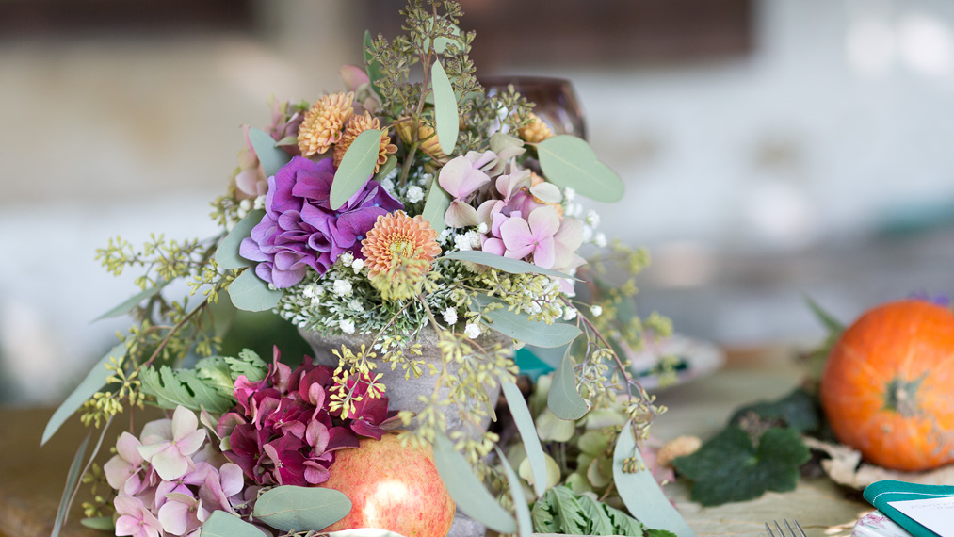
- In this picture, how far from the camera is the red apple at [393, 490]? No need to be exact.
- 0.88 metres
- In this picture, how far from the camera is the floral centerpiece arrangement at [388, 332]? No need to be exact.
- 0.90 metres
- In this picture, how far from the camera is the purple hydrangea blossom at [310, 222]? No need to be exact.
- 0.89 metres
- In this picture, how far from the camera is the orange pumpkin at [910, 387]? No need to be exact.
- 1.03 metres
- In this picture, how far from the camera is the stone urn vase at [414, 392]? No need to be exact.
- 0.93 metres
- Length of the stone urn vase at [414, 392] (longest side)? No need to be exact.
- 0.17 metres
